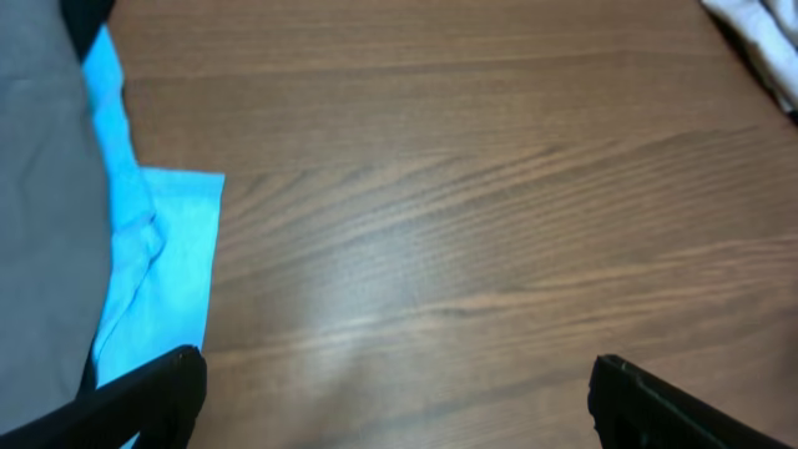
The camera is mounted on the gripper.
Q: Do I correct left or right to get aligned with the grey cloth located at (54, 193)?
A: Left.
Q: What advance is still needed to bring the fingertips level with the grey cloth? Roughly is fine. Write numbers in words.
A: Sixteen centimetres.
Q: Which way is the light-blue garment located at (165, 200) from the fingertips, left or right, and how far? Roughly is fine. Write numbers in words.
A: Left: seventeen centimetres.
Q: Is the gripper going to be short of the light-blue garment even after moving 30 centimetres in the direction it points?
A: No.
